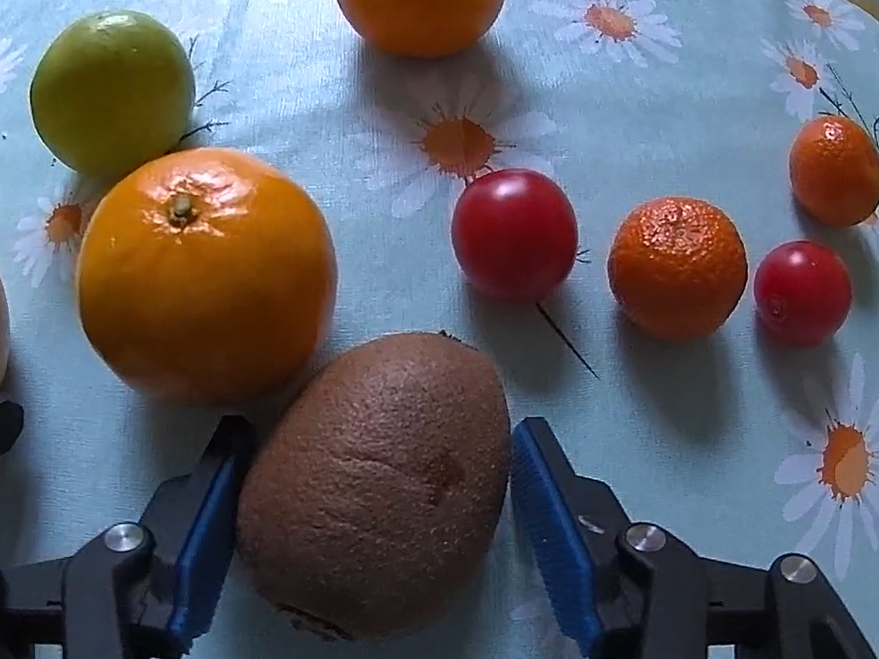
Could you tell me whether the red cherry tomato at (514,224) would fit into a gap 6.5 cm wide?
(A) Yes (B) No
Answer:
A
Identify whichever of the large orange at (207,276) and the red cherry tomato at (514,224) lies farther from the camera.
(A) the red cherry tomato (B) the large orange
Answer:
A
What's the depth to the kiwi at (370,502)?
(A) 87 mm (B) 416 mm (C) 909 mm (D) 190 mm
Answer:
A
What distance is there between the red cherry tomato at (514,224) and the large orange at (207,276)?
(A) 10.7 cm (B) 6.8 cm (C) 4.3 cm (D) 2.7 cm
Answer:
B
